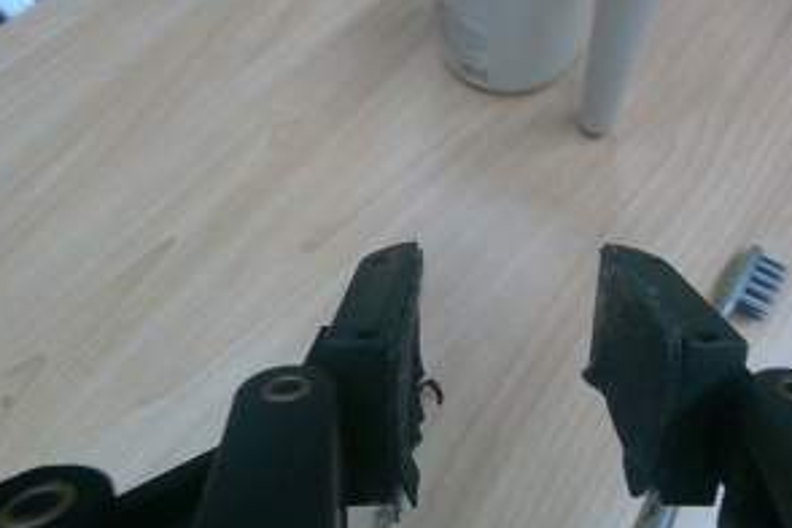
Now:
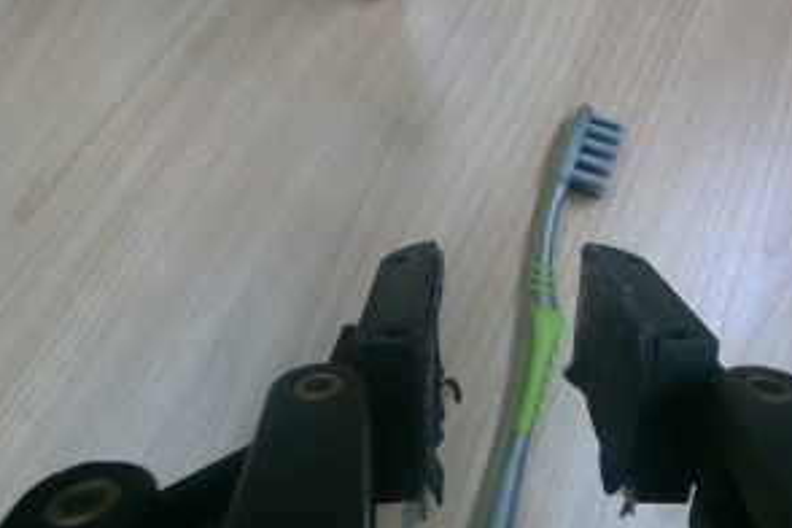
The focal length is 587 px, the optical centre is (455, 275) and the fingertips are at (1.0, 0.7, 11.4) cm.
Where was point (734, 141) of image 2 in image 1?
out of view
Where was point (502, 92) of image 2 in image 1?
[686, 225]
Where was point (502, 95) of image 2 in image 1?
[686, 227]
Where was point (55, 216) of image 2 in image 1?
[331, 253]
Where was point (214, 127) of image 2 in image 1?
[458, 212]
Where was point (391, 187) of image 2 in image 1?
[588, 281]
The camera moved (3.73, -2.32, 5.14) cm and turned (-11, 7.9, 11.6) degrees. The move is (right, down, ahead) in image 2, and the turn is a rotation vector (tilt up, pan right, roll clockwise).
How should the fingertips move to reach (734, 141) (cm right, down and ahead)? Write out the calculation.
Match in image 1: out of view, so can't triangulate
Estimated depth ~ 19.6 cm
Right of the camera = (x - centre x) * depth / focal length = (734 - 455) * 19.6 / 587 = 9.3 cm
Down from the camera = (y - centre y) * depth / focal length = (141 - 275) * 19.6 / 587 = -4.5 cm
Offset = (right, down, depth) - fingertips = (9.3, -4.5, 19.6) - (1.0, 0.7, 11.4) = (8.3, -5.2, 8.2) cm
Is that point where the fingertips would close? no
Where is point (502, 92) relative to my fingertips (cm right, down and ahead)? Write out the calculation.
Match in image 1: (686, 225)
Lens distortion: small
With the camera's turn undone = (686, 225) rotated by (11, -7.9, -11.6) degrees = (579, 75)
Disparity in x = 579 - 502 = 77 px
Pixels from centre = 579 - 455 = 124 px
Depth = (focal length * move right - pixels from centre * move ahead) / disparity = (587 * 3.73 - 124 * 5.14) / 77 = (2189.51 - 637.36) / 77 = 1552.15 / 77 = 20.2 cm
Right of the camera = (x - centre x) * depth / focal length = (502 - 455) * 20.2 / 587 = 1.6 cm
Down from the camera = (y - centre y) * depth / focal length = (92 - 275) * 20.2 / 587 = -6.3 cm
Offset = (right, down, depth) - fingertips = (1.6, -6.3, 20.2) - (1.0, 0.7, 11.4) = (0.6, -7.0, 8.8) cm
Is that point where the fingertips would close? no
